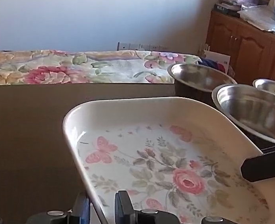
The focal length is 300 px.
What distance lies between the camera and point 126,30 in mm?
2140

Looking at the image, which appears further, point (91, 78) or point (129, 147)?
point (91, 78)

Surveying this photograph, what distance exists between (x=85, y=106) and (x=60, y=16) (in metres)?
1.925

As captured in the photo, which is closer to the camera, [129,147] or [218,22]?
[129,147]

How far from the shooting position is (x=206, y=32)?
7.646ft

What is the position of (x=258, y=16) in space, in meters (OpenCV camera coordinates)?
(0.824, -0.644, 1.805)

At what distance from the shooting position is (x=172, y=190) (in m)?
0.183

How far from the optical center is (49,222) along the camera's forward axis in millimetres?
90

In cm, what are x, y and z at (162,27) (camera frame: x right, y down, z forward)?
(19.9, -64.9, 220.9)

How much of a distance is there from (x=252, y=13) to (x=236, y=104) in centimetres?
168.6

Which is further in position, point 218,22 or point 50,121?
point 218,22

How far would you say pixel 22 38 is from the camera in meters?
1.932

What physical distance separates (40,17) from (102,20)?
0.442 metres

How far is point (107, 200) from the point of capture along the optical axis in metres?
0.165

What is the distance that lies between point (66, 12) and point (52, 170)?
1.862 meters

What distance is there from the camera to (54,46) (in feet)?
6.683

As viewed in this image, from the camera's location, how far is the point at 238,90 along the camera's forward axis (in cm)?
43.8
